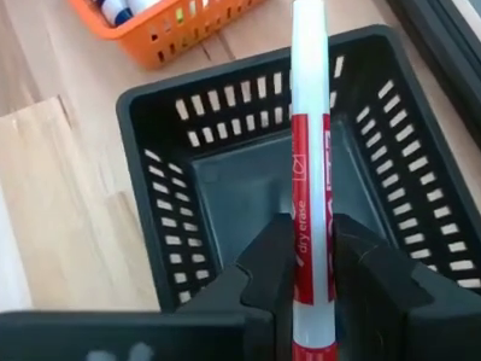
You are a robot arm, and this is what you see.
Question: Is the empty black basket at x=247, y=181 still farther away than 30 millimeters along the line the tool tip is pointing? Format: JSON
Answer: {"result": true}

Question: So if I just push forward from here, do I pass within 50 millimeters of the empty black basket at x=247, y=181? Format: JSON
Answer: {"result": true}

